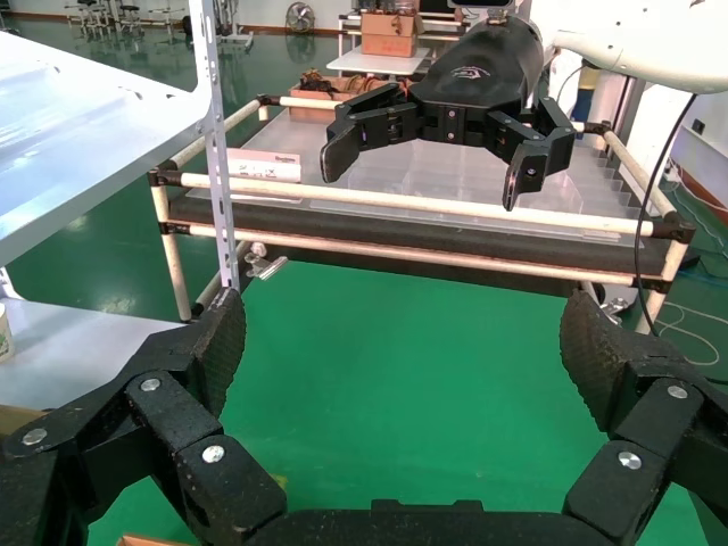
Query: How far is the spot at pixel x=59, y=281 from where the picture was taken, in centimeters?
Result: 206.2
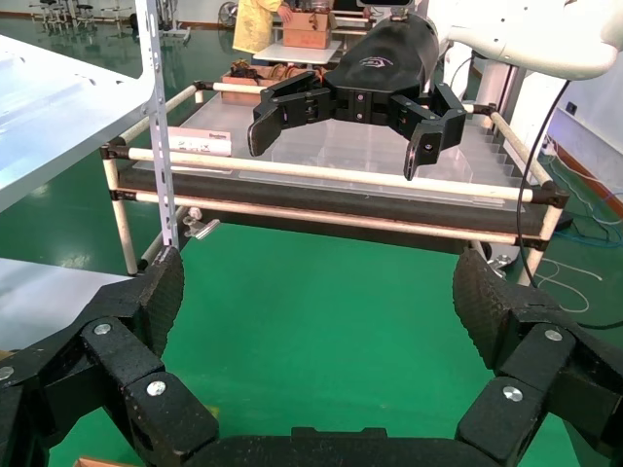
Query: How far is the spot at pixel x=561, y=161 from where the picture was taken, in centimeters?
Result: 300.0
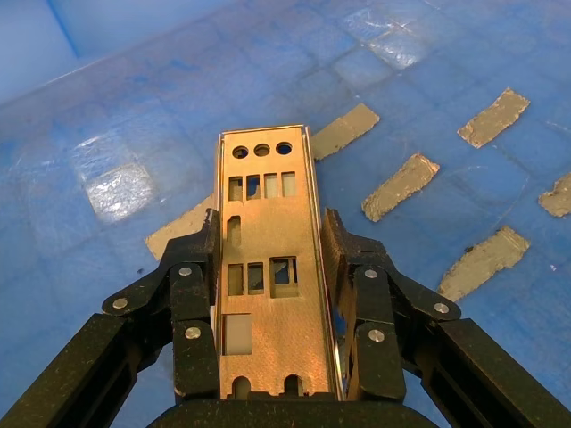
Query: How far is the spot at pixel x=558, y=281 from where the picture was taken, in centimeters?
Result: 16.8
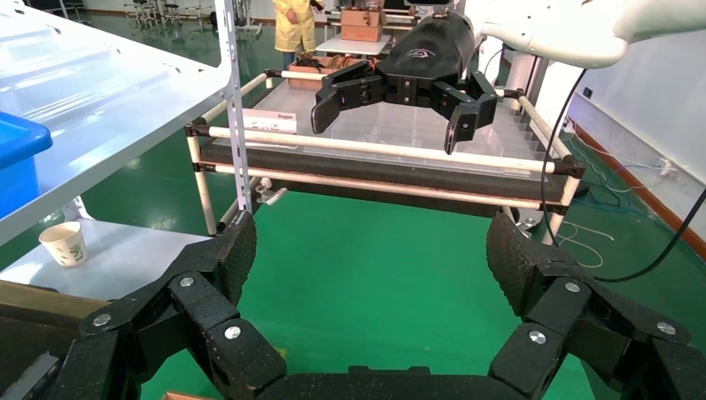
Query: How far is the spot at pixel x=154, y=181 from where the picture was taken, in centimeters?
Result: 225.4
